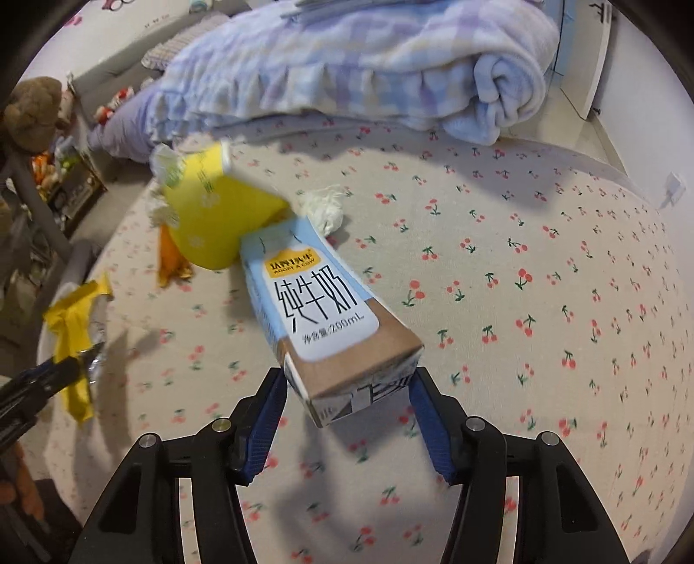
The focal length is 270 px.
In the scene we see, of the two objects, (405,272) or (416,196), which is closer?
(405,272)

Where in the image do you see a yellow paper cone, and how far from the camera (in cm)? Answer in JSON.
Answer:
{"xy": [216, 216], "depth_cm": 12.4}

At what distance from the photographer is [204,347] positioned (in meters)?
0.174

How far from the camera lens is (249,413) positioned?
0.264 feet

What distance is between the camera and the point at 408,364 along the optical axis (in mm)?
100

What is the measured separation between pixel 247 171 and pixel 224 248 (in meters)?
0.158

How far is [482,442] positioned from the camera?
0.065 m

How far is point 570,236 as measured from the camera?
172 millimetres

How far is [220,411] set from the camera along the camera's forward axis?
153 millimetres

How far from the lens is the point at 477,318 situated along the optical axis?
6.23 inches

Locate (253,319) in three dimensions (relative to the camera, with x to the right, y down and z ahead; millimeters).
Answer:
(-67, 10, 178)

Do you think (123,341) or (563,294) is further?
(123,341)

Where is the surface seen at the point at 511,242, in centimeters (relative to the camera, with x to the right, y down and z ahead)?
(12.7, -4.9, 17.8)

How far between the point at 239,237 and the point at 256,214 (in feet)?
0.060

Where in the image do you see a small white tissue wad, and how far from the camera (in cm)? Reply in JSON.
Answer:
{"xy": [325, 208], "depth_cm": 18.7}

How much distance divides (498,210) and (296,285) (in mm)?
181

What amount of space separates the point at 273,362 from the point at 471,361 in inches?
4.88

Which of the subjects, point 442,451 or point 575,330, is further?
point 575,330

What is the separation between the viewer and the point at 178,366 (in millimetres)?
170
